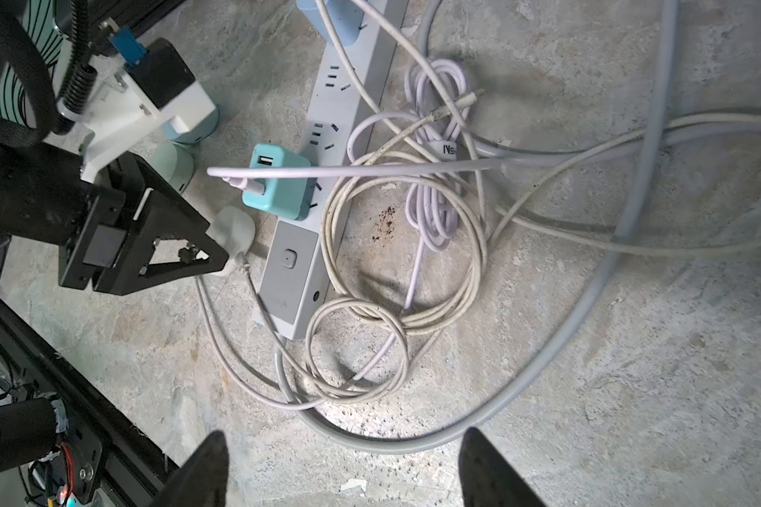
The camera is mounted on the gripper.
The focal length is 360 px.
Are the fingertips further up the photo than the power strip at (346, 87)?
No.
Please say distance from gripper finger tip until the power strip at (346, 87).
9.1 inches.
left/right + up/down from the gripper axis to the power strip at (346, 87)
Right 0.2 inches; up 2.6 inches.
